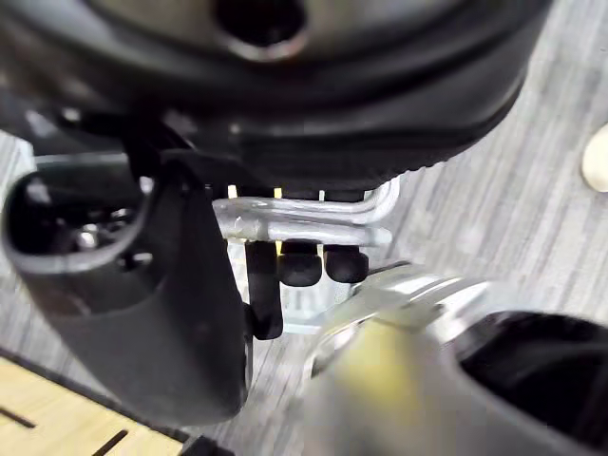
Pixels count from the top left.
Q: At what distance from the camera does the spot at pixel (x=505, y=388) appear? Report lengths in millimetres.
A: The spot at pixel (x=505, y=388) lies at roughly 64mm from the camera.
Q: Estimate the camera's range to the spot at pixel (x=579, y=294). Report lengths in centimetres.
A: From the viewpoint of this photo, the spot at pixel (x=579, y=294) is 64.9cm away.
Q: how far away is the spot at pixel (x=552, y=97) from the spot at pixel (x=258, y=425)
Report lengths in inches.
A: The spot at pixel (x=258, y=425) and the spot at pixel (x=552, y=97) are 41.0in apart.
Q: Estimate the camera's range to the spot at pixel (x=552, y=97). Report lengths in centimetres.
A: The spot at pixel (x=552, y=97) lies at roughly 65.7cm from the camera.
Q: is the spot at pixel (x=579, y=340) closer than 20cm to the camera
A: Yep.
